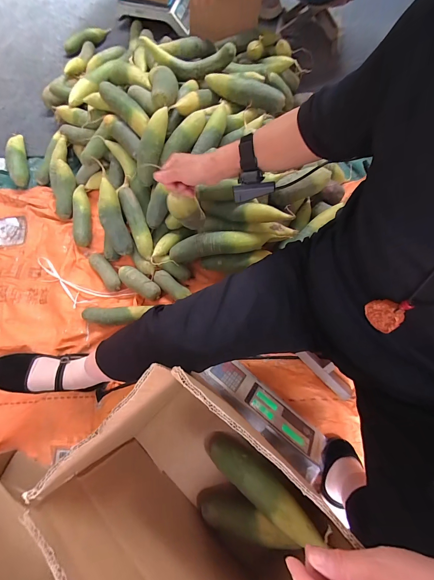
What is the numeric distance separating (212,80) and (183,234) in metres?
0.456

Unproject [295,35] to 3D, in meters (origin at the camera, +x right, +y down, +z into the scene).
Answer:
(0.308, -0.990, 1.083)

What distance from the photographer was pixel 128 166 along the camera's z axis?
824 mm

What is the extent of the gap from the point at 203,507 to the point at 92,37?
1663 mm

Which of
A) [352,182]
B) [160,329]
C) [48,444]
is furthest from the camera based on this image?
[352,182]

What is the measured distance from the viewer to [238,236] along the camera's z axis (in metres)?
0.711

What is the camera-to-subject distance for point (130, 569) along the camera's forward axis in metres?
0.312

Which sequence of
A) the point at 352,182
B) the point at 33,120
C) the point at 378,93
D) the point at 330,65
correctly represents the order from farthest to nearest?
1. the point at 330,65
2. the point at 33,120
3. the point at 352,182
4. the point at 378,93

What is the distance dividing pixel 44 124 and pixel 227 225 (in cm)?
91.5

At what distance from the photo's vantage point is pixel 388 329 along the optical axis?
0.286 metres

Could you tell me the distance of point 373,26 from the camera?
1.207 meters

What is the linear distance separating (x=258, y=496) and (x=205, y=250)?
54.2 cm

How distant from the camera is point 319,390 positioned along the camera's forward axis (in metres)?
0.711

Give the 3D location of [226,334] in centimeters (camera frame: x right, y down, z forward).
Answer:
(1.4, 6.7, 41.4)

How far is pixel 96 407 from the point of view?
68.3 centimetres

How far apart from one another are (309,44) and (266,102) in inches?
22.30

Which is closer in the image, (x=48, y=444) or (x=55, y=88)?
(x=48, y=444)

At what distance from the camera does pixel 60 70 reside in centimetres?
110.8

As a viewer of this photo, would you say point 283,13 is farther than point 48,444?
Yes

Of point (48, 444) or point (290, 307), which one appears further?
point (48, 444)

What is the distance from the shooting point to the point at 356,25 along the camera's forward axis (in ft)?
3.829

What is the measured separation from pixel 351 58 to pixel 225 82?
32.92 inches

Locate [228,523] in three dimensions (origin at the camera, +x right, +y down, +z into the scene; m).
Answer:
(0.021, 0.411, 0.479)
